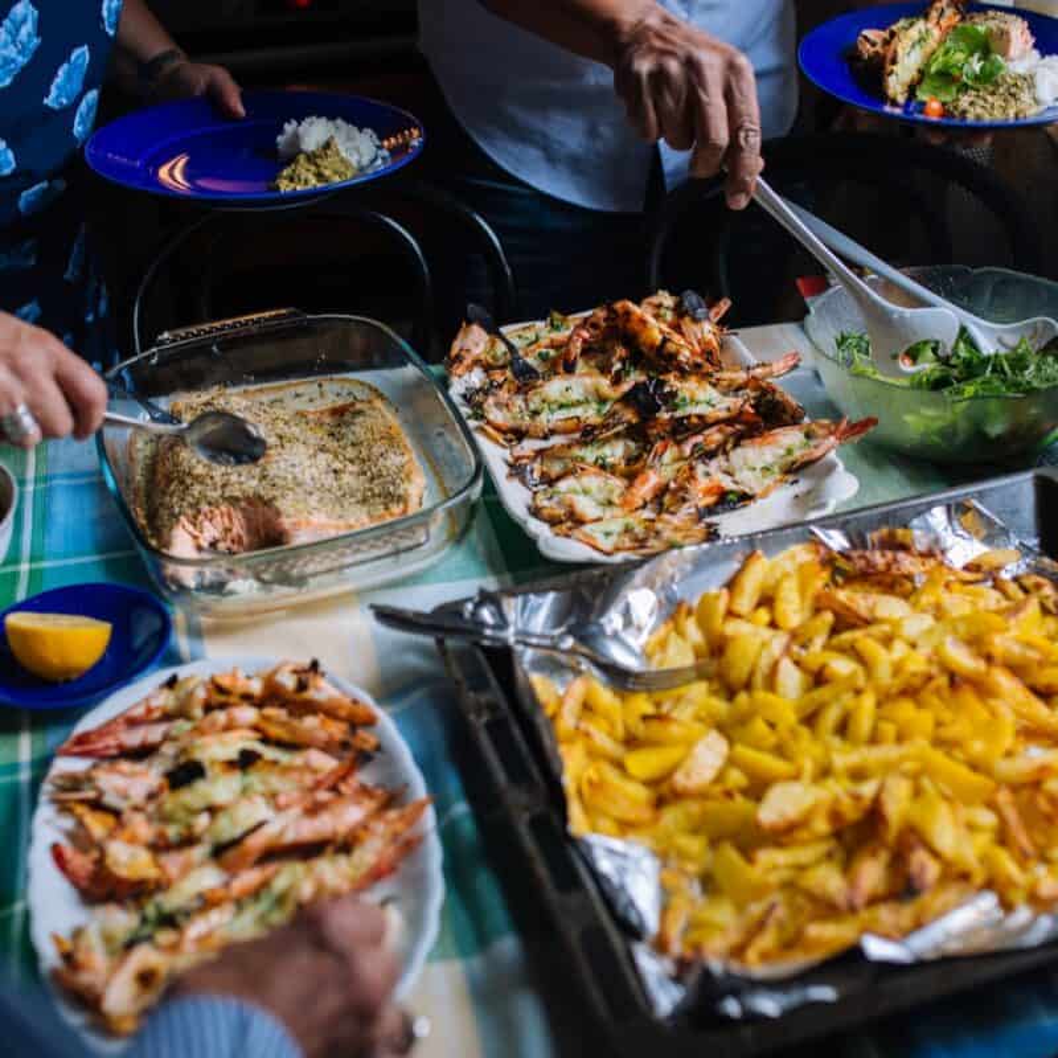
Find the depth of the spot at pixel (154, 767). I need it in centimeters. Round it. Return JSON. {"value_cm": 103}
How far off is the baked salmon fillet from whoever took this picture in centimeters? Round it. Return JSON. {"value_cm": 127}
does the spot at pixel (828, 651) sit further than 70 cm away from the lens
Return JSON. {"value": true}
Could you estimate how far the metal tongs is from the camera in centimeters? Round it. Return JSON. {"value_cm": 110}
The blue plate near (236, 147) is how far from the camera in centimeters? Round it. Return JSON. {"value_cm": 171}
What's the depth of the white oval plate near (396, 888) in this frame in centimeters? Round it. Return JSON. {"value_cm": 99}
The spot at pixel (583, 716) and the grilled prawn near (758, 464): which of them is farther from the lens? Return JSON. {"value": "grilled prawn near (758, 464)"}
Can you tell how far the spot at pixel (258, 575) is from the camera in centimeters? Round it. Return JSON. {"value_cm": 117}
